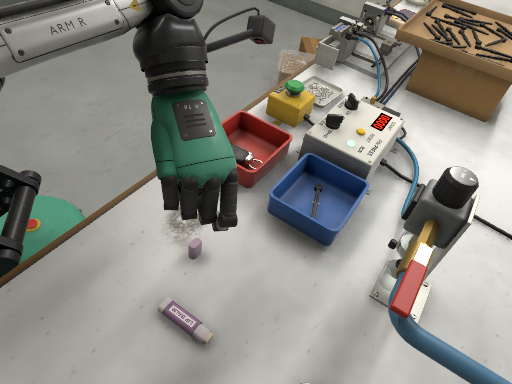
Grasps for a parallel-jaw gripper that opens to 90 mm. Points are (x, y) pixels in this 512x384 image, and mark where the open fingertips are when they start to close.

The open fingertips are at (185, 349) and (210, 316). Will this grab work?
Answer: Yes

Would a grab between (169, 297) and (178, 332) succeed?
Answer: No

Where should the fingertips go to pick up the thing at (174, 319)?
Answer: [[173, 337], [196, 310]]

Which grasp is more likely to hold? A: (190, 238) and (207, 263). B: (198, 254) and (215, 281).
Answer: A

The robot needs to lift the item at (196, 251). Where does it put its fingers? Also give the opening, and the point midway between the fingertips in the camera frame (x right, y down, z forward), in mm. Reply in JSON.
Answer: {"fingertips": [[185, 244], [205, 258]], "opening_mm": 34, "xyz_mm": [-79, 78, 500]}

